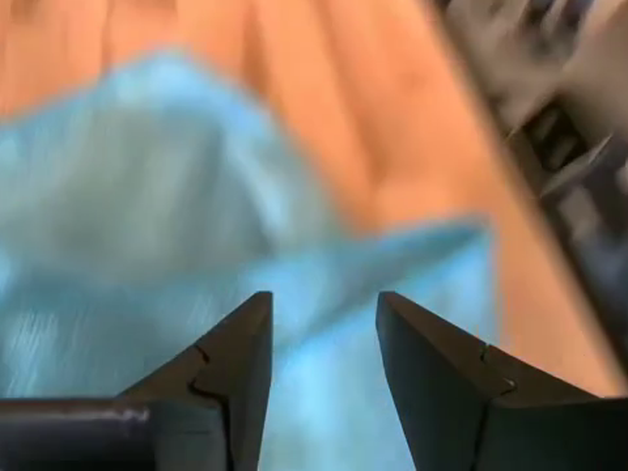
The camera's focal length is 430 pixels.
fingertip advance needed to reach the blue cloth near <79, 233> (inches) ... 2.8
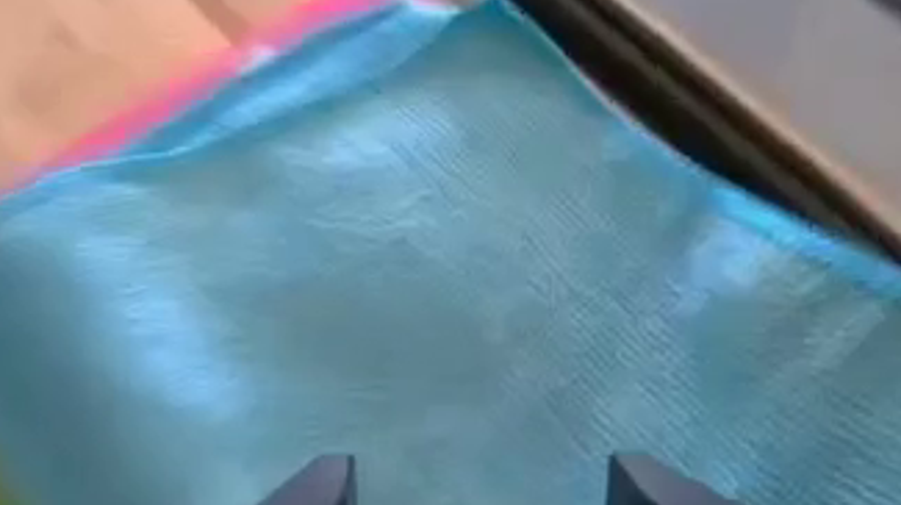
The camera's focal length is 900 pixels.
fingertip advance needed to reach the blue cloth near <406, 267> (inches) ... 3.3
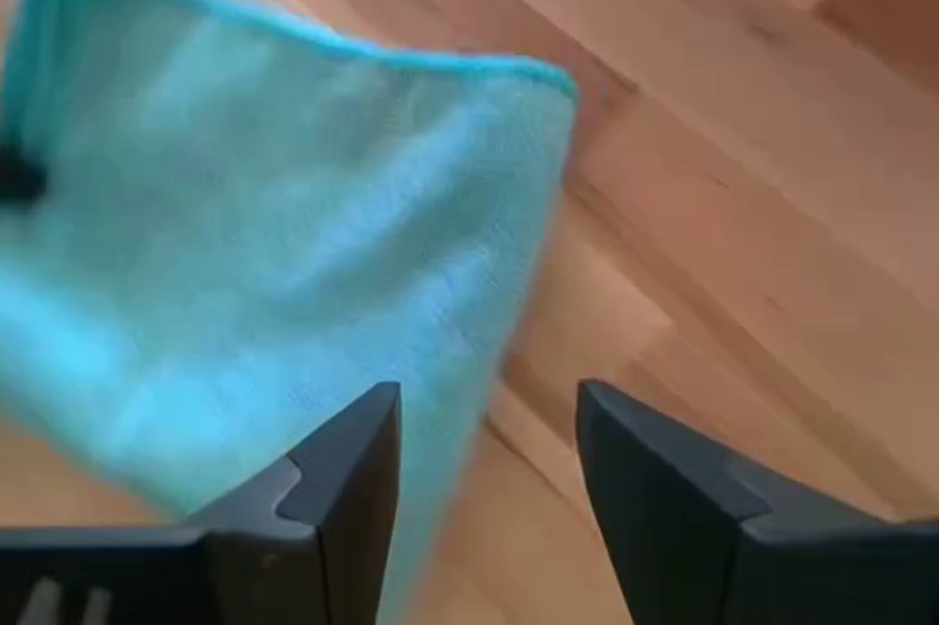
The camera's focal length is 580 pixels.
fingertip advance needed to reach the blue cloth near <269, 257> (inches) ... 3.1
